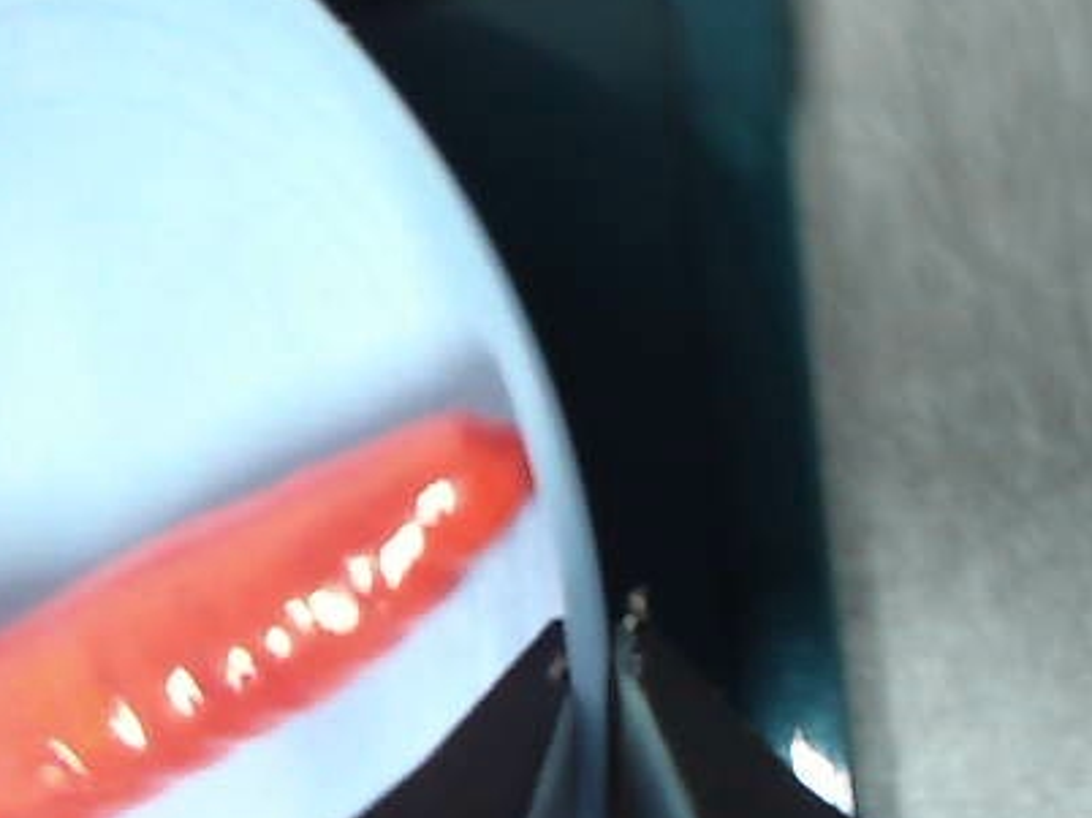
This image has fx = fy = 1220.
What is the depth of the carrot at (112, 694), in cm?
15.3
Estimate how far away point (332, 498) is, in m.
0.144
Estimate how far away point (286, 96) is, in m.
0.155
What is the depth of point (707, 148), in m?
0.146
